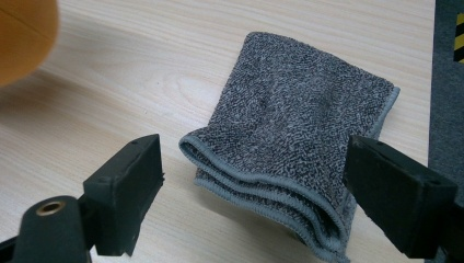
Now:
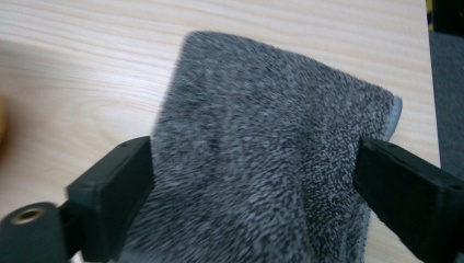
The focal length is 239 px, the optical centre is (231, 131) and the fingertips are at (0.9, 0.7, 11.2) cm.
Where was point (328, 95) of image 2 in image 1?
[345, 82]
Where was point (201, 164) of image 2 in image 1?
[254, 114]
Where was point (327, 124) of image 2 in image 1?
[343, 100]
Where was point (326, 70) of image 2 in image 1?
[346, 65]
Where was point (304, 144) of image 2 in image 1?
[325, 110]
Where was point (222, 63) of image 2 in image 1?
[273, 53]
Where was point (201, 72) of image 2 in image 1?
[258, 58]
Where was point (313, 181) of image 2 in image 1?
[329, 135]
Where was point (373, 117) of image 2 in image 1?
[376, 97]
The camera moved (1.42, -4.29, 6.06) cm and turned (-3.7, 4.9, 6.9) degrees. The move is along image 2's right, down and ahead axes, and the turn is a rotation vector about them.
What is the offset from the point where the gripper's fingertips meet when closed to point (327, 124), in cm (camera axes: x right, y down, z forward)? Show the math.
In image 1: (343, 100)
Lens distortion: small
Without the rotation = (343, 100) rotated by (3.7, -4.9, -6.9) degrees = (315, 74)
Parallax in y = 74 − 124 = -50 px
Pixels from centre = 74 − 131 = -57 px
Depth = (focal length × move down − pixels from centre × move ahead) / parallax = (239 × (-4.29) − (-57) × 6.06) / (-50) = (-1025.31 − (-345.42)) / (-50) = -679.89 / (-50) = 13.6 cm
Right of the camera = (x − centre x) × depth / focal length = (327 − 231) × 13.6 / 239 = 5.5 cm
Down from the camera = (y − centre y) × depth / focal length = (124 − 131) × 13.6 / 239 = -0.4 cm
Offset = (right, down, depth) − fingertips = (5.5, -0.4, 13.6) − (0.9, 0.7, 11.2) = (4.6, -1.1, 2.4) cm
Between the fingers? no
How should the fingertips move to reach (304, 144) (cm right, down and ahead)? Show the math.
In image 1: (325, 110)
Lens distortion: small
Without the rotation = (325, 110) rotated by (3.7, -4.9, -6.9) degrees = (299, 85)
Parallax in y = 85 − 144 = -59 px
Pixels from centre = 85 − 131 = -46 px
Depth = (focal length × move down − pixels from centre × move ahead) / parallax = (239 × (-4.29) − (-46) × 6.06) / (-59) = (-1025.31 − (-278.76)) / (-59) = -746.55 / (-59) = 12.7 cm
Right of the camera = (x − centre x) × depth / focal length = (304 − 231) × 12.7 / 239 = 3.9 cm
Down from the camera = (y − centre y) × depth / focal length = (144 − 131) × 12.7 / 239 = 0.7 cm
Offset = (right, down, depth) − fingertips = (3.9, 0.7, 12.7) − (0.9, 0.7, 11.2) = (3.0, 0.0, 1.5) cm
Between the fingers? maybe
